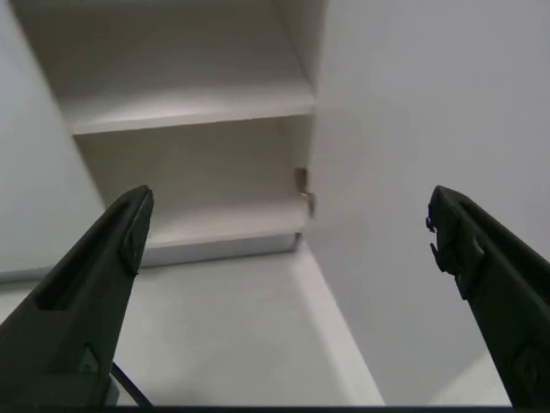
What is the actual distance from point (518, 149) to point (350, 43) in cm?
24.7

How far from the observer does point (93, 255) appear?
0.299ft

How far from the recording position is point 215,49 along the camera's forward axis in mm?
684

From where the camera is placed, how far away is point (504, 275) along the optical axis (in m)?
0.09

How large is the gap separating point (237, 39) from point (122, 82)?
0.24 meters

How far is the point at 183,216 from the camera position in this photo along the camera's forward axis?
76.3 centimetres

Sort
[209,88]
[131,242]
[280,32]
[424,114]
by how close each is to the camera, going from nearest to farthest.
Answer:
[131,242] → [424,114] → [209,88] → [280,32]

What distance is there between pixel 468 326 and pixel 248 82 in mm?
464

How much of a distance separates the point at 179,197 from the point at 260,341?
0.34m

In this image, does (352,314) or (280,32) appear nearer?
(352,314)

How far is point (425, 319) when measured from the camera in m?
0.39

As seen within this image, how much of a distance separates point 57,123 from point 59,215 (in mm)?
190

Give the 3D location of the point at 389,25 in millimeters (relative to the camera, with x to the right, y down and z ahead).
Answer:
(104, -167, 345)

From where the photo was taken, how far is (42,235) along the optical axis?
648mm

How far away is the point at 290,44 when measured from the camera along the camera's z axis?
2.270 ft

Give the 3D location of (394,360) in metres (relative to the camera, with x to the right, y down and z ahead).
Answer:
(0.152, 0.198, 0.480)

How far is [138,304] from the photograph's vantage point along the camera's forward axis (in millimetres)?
765

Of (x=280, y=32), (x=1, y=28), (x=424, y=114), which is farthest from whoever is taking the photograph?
(x=280, y=32)

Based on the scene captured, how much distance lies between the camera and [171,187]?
2.644ft

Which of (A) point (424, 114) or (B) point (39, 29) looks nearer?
(A) point (424, 114)

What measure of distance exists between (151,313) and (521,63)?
2.401ft

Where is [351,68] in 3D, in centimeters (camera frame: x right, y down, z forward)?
(8.7, -16.0, 43.2)

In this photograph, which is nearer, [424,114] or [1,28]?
[424,114]
